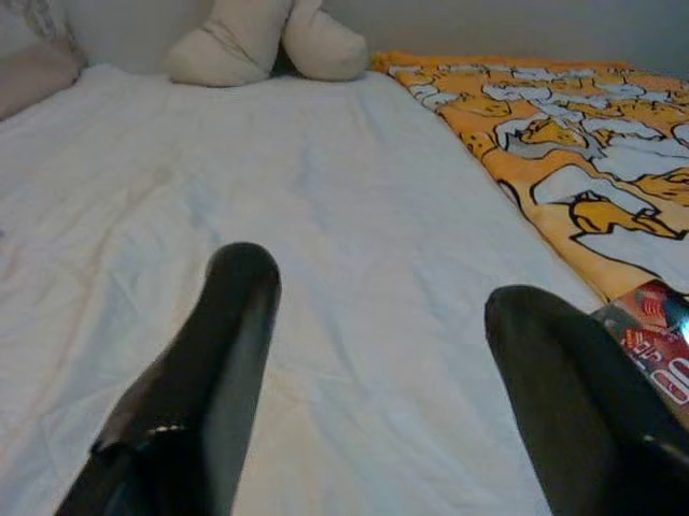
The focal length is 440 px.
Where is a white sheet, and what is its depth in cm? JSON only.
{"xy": [132, 174], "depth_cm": 57.2}
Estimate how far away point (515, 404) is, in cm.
9.3
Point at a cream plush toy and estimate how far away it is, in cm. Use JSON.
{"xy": [233, 51], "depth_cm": 98.8}
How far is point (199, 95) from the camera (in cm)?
91.9
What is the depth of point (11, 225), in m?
0.455
